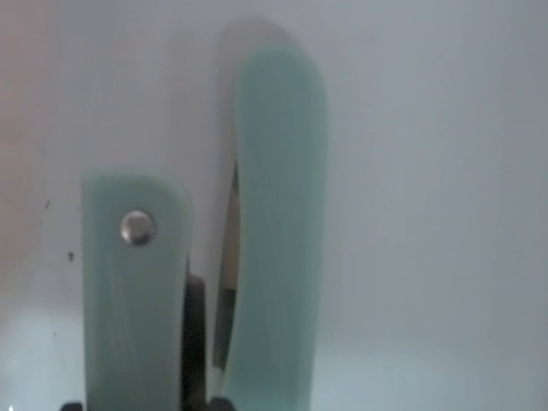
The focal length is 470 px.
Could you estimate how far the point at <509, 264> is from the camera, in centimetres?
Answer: around 12.8 centimetres
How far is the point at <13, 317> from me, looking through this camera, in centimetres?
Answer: around 11.9 centimetres
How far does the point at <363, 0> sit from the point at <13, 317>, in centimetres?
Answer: around 11.9 centimetres
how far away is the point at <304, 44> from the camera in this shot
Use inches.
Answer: around 4.7 inches
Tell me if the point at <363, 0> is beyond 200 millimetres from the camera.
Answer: no
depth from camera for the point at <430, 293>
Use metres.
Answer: around 0.128 metres
